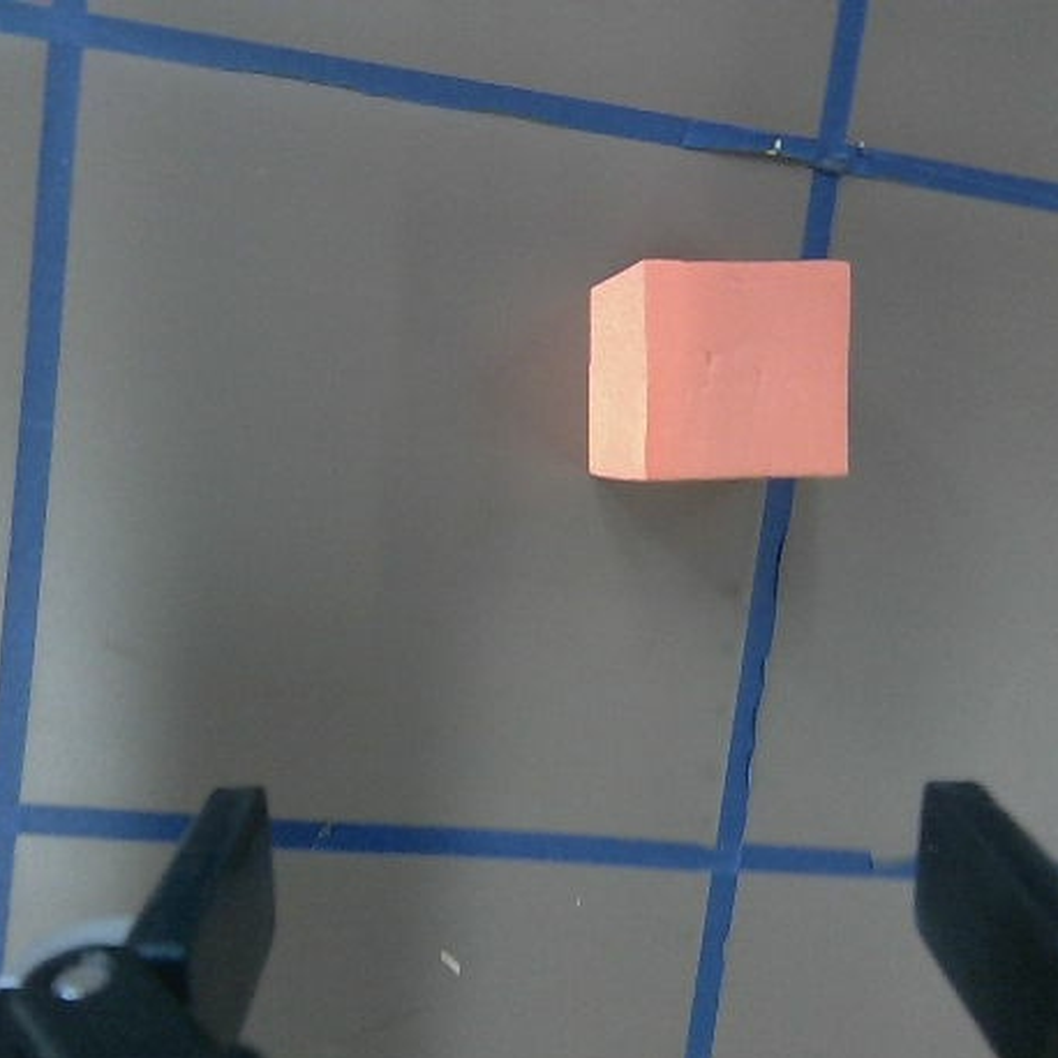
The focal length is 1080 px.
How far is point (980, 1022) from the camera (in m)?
0.12
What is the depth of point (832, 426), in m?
0.30
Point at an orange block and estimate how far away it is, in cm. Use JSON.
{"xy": [717, 380], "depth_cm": 29.9}
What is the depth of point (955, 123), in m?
0.36
